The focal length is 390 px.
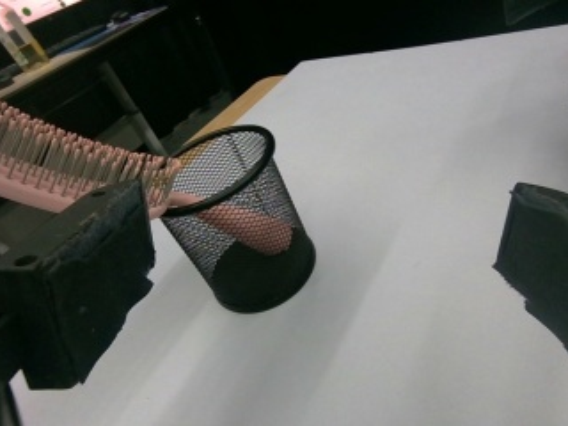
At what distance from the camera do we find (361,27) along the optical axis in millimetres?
1136

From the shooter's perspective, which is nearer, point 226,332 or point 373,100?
point 226,332

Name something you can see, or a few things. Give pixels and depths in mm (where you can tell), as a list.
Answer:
- pink hairbrush (20, 162): 154 mm
- black mesh cup (242, 233)

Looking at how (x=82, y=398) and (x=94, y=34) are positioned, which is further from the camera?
(x=94, y=34)

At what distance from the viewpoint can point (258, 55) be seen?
143.0cm

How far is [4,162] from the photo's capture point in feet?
0.488

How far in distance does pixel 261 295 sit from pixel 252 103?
436mm

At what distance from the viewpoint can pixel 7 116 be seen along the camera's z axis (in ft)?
0.491

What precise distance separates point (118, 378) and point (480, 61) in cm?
47.0

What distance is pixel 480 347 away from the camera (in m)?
0.195

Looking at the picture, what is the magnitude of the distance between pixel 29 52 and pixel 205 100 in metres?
1.376

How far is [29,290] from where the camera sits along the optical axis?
2.46 inches

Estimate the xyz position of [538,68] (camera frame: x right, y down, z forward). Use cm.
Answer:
(25.7, -14.6, 37.6)

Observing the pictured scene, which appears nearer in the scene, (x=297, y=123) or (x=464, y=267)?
(x=464, y=267)

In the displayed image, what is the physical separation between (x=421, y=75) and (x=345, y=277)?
0.306 meters

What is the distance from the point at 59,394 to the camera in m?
0.275

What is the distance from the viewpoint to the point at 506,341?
0.193 metres

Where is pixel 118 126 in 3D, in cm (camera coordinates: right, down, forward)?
(-73.2, -38.1, 172.8)
